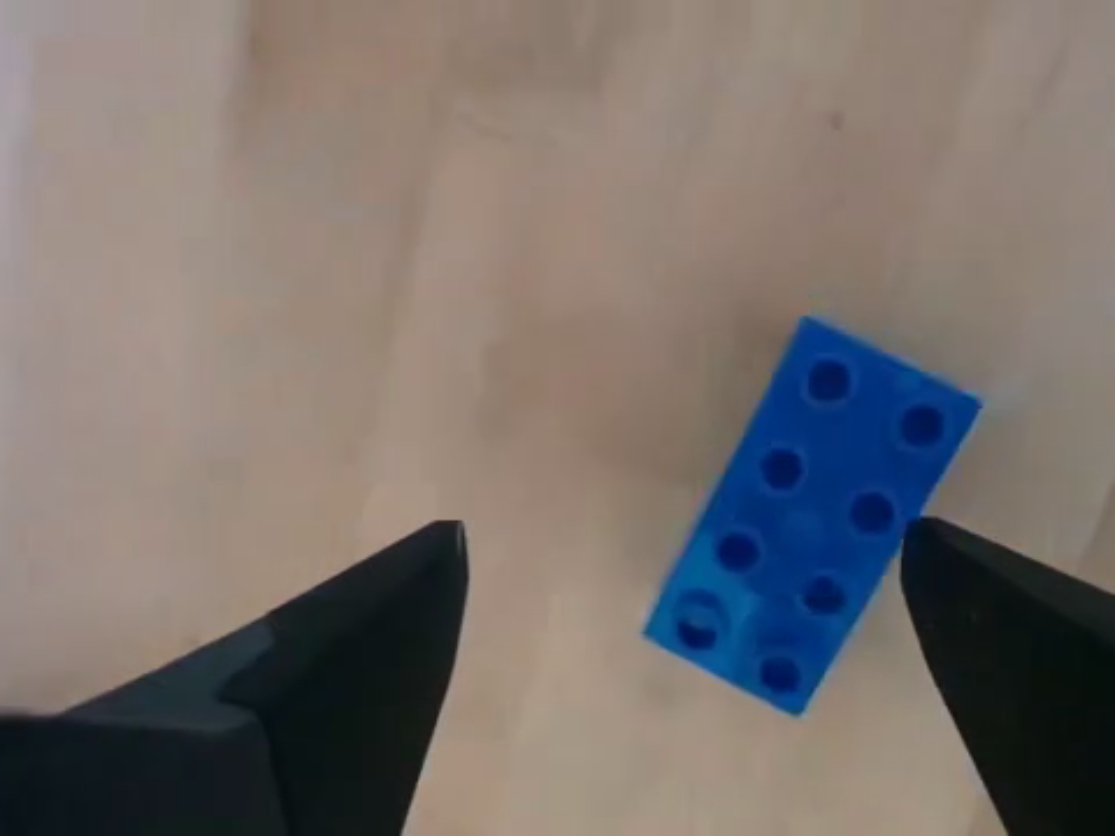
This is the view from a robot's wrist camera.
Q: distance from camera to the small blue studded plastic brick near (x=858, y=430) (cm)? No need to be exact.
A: 12 centimetres
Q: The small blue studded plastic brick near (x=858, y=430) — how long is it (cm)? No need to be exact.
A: 6 centimetres
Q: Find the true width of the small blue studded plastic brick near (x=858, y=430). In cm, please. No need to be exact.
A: 3 centimetres
